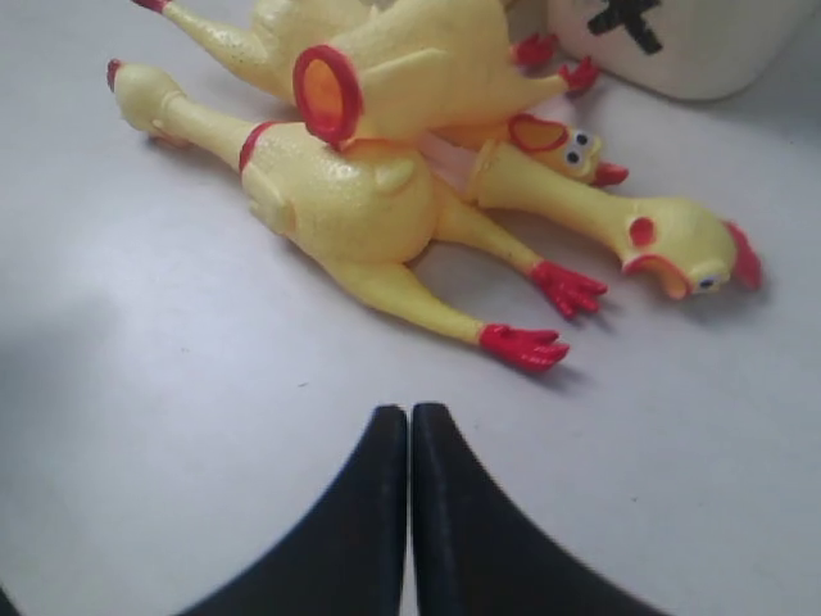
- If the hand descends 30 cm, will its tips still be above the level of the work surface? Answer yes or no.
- No.
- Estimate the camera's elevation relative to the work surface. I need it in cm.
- 31.8 cm.
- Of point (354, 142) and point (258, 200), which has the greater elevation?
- Point (354, 142).
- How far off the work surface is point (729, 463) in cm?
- 0.0 cm.
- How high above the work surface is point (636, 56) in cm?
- 2.8 cm.
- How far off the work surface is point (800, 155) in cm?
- 0.0 cm.
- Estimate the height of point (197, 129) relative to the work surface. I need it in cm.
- 4.2 cm.
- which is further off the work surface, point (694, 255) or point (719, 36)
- Point (719, 36).
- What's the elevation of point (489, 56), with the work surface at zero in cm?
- 9.8 cm.
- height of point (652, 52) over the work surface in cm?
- 3.6 cm.
